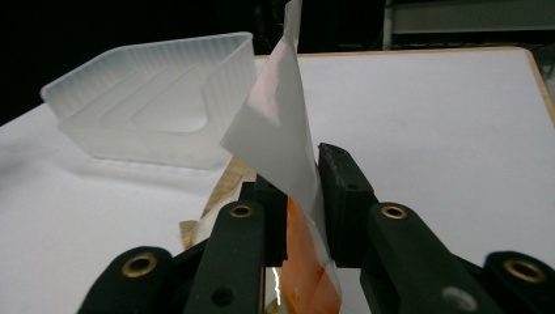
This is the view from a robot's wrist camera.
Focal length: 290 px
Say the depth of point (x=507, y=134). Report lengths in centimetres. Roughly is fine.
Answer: 25cm
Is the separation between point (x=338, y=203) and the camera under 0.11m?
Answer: yes
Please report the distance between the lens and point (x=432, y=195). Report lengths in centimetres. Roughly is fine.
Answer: 22cm
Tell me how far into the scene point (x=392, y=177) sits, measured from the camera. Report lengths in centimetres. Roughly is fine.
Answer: 24cm
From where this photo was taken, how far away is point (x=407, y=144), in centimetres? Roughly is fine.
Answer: 26cm
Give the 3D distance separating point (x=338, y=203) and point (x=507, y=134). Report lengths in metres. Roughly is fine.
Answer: 0.26m
